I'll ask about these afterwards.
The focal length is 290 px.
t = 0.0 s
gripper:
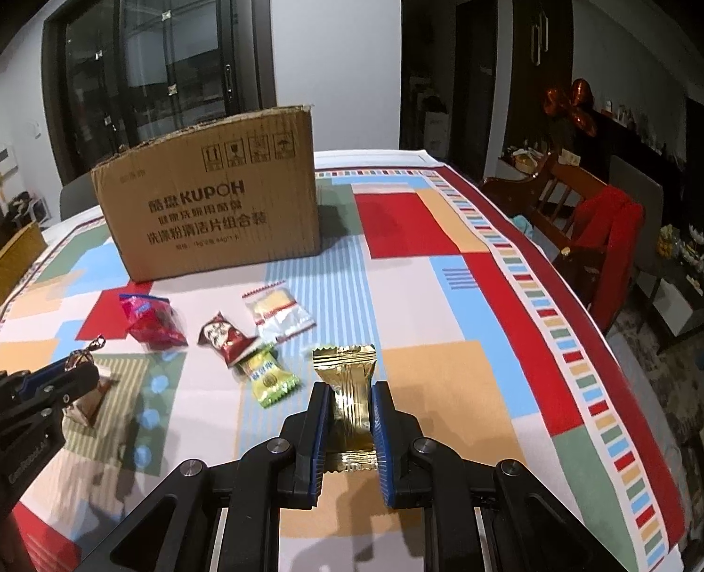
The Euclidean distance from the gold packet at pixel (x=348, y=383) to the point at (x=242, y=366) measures 4 inches.
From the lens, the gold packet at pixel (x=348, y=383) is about 5 inches away.
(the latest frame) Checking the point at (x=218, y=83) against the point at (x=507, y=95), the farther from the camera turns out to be the point at (x=507, y=95).
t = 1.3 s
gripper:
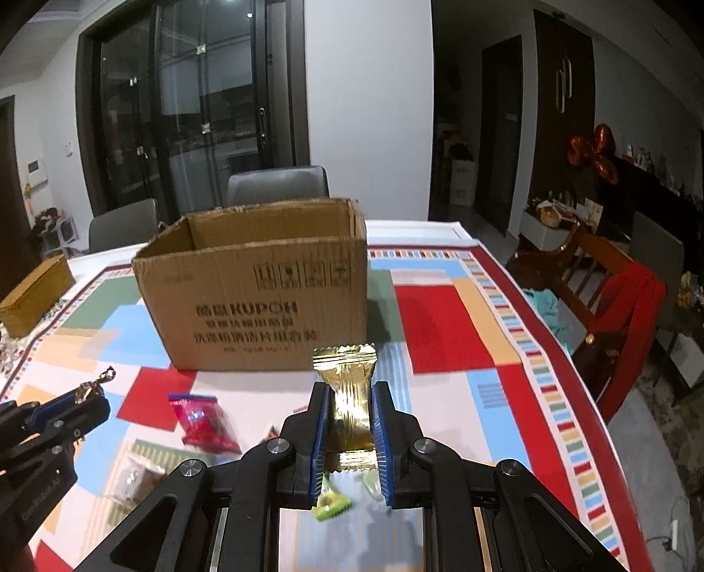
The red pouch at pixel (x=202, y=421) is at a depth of 8 inches.
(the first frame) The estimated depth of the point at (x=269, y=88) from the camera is 44 inches.
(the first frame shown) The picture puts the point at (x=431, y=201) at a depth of 17 inches.
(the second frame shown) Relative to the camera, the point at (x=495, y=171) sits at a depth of 108 inches.
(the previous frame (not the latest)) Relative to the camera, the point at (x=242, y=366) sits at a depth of 8 inches.
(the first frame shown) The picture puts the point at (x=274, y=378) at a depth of 7 inches.
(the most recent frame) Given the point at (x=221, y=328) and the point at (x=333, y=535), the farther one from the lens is the point at (x=221, y=328).
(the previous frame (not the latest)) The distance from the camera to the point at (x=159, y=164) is 8 inches.
